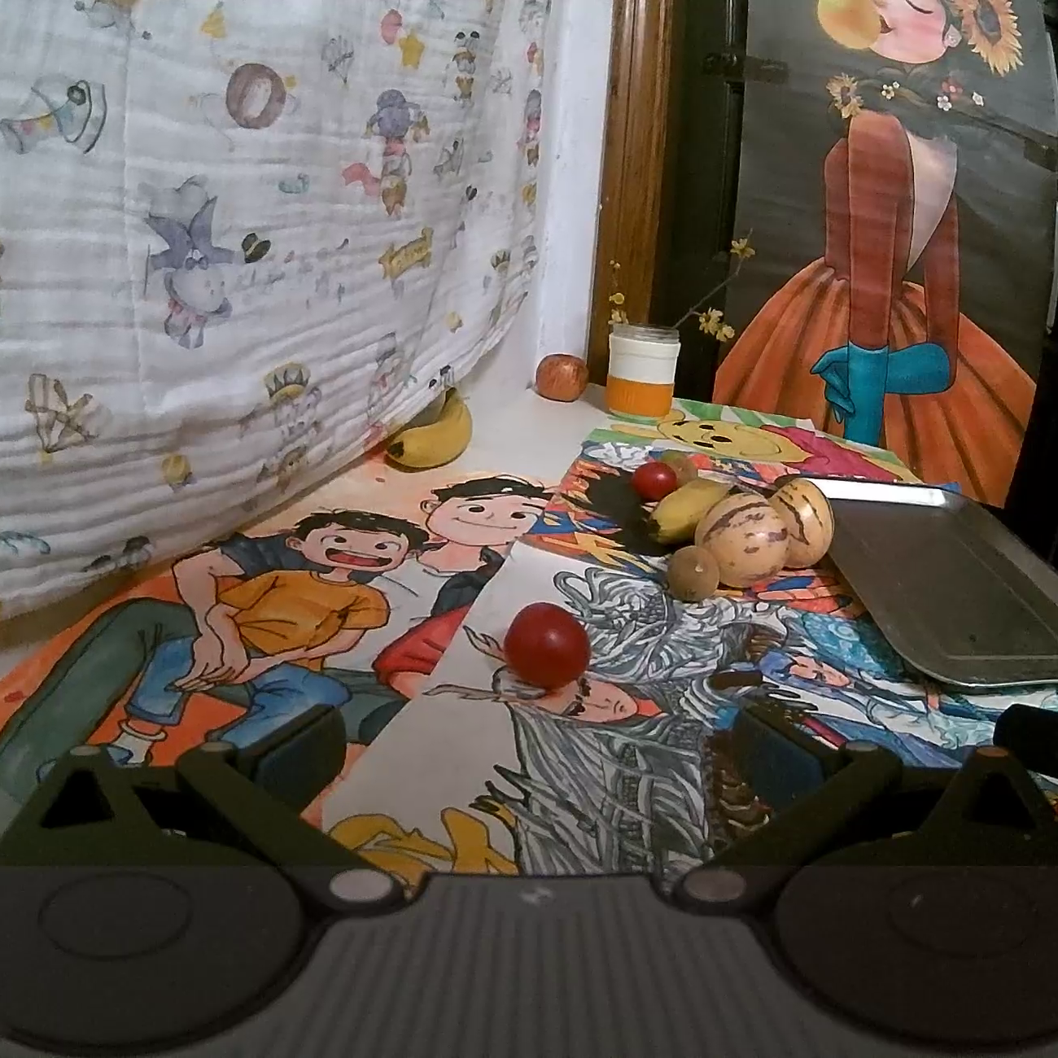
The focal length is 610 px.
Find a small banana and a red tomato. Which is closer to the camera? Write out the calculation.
Small banana: pixel (679, 512), depth ≈ 35.1 cm
Red tomato: pixel (548, 648), depth ≈ 21.7 cm
Comparison: 21.7 < 35.1
Closer to the camera: red tomato
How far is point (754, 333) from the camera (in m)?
0.884
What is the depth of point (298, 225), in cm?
24.9
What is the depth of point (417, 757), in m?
0.182
